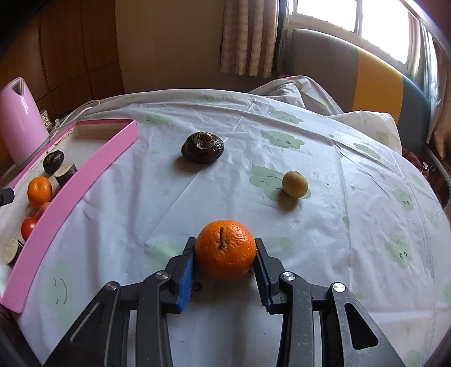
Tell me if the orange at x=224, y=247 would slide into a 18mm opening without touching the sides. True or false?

False.

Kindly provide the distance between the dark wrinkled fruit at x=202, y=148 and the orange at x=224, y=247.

Approximately 12.3cm.

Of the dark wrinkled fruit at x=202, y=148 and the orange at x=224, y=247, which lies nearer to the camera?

The orange.

